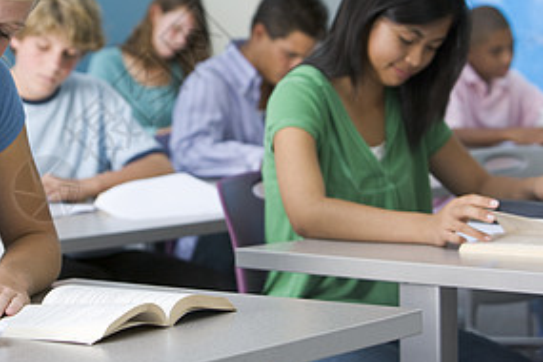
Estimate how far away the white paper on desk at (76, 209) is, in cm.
290.0
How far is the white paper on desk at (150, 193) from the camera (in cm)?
291.0
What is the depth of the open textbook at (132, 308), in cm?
152.7
